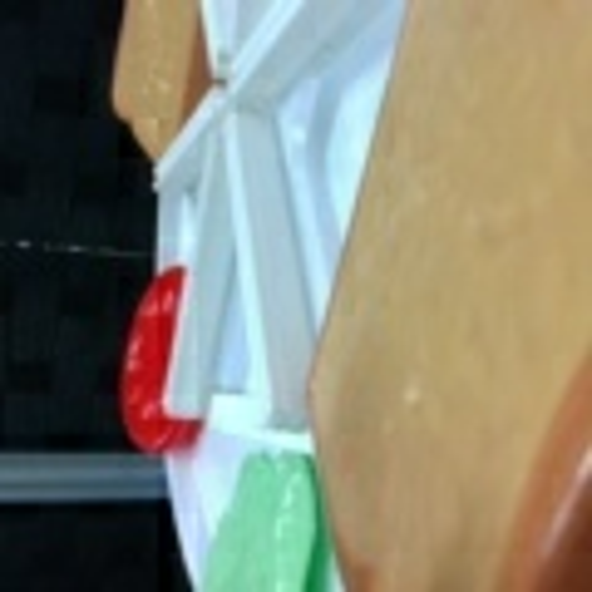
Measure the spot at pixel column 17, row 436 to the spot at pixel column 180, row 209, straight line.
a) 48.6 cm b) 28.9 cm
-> a
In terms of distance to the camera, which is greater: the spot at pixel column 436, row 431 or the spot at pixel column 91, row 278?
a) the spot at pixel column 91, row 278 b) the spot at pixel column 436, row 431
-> a
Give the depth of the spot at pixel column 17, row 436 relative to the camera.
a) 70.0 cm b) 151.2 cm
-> a
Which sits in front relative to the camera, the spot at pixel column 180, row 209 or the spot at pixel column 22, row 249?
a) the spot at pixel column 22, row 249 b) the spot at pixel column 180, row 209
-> b
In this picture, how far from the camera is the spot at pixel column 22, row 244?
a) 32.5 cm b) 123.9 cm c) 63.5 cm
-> c
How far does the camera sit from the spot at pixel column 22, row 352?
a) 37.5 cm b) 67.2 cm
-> b
